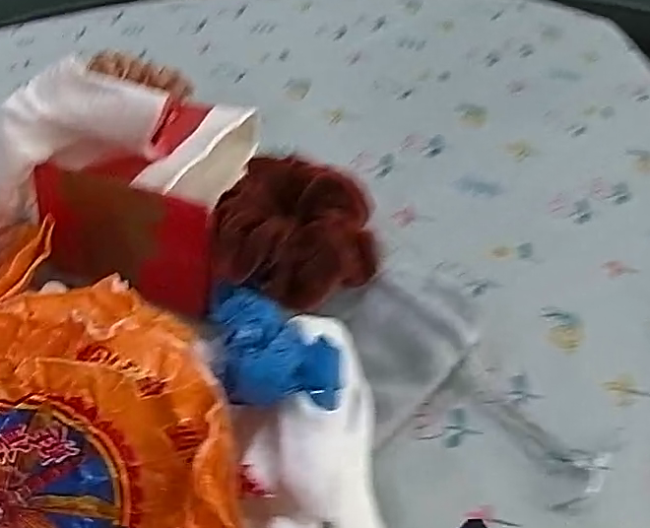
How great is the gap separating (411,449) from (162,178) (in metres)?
0.15

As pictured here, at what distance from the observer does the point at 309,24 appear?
1.330ft

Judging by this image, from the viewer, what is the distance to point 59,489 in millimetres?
163

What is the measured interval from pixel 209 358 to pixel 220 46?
0.874 ft

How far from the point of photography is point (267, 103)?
0.34 metres

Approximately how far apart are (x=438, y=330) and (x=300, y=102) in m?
0.17

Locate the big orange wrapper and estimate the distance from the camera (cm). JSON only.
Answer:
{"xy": [78, 452], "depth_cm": 16.5}

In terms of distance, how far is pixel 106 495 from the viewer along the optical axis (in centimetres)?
16.9

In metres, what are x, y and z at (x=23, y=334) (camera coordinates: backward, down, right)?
(-0.177, 0.019, -0.096)

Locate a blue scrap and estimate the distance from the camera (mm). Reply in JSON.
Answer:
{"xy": [265, 343], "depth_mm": 193}

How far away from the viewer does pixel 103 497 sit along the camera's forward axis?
16.8 centimetres

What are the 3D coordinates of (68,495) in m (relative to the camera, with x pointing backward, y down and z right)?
(-0.164, 0.067, -0.078)

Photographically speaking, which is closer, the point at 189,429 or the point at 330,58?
the point at 189,429

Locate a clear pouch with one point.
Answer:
(422, 335)

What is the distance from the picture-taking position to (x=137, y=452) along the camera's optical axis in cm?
17.3

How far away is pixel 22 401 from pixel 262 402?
74 mm

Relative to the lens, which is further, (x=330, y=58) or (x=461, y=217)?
(x=330, y=58)

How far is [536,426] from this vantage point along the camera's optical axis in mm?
214

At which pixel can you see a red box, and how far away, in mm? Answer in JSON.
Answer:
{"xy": [126, 236], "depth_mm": 241}

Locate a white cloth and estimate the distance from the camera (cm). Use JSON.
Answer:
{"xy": [323, 500], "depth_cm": 17.5}

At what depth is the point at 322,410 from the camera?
188 millimetres

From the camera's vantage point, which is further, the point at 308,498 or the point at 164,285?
the point at 164,285
